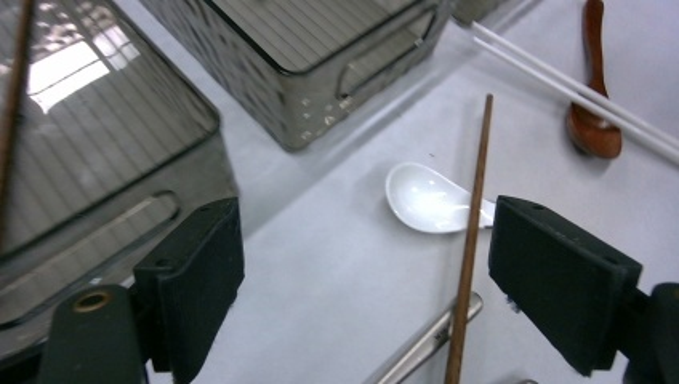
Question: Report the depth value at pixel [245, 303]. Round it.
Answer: Approx. 19 centimeters.

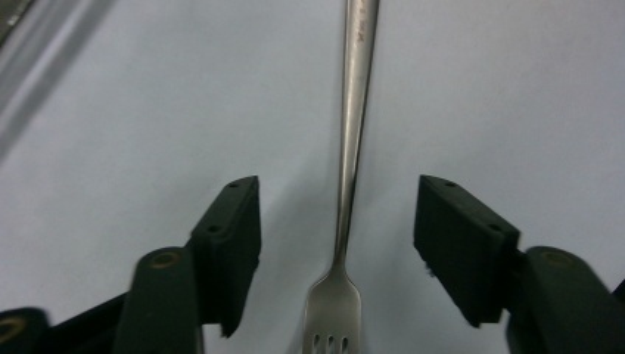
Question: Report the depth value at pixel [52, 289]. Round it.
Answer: Approx. 13 centimeters.

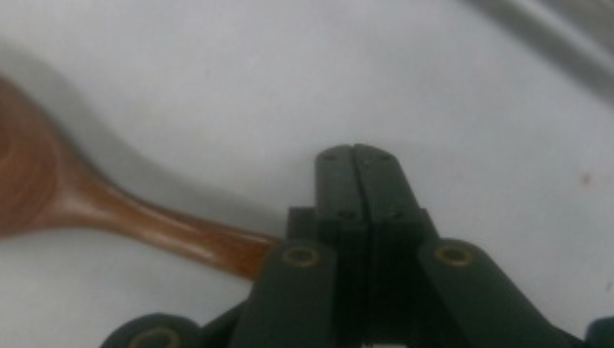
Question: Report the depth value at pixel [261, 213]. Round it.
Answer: Approx. 11 centimeters.

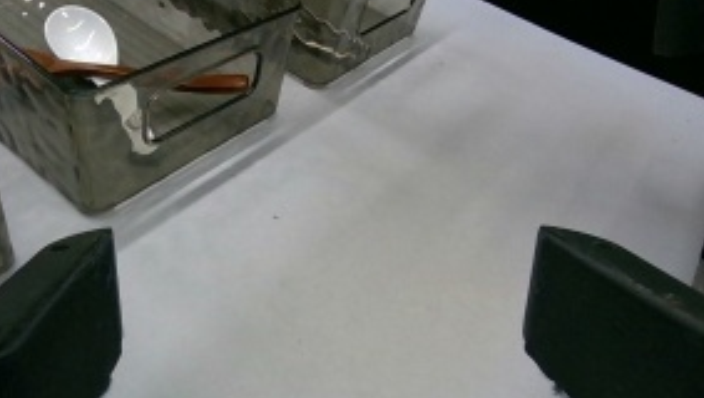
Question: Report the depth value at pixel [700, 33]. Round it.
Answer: Approx. 23 centimeters.

